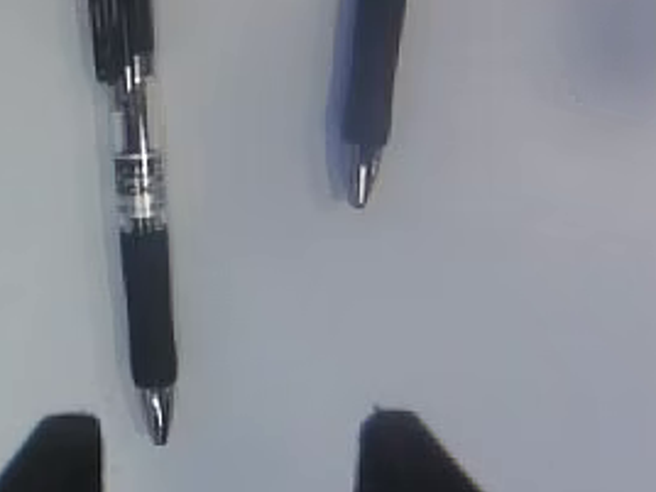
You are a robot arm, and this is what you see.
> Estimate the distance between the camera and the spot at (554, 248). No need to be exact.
0.31 metres
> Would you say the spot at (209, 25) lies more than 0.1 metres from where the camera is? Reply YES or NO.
YES
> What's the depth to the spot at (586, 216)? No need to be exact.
0.31 metres
